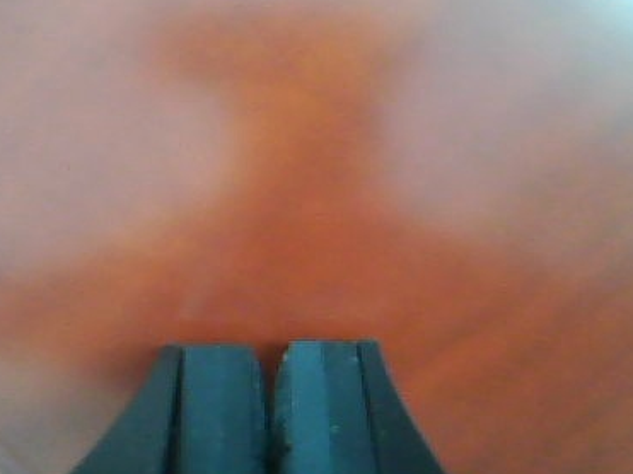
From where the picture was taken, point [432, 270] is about 12.5cm away.
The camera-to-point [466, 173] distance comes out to 12.3cm.
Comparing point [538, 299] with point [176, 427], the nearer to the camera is point [176, 427].
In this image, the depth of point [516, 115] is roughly 12.2cm.
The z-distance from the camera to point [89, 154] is 11.9cm.
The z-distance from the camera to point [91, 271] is 12.3cm.
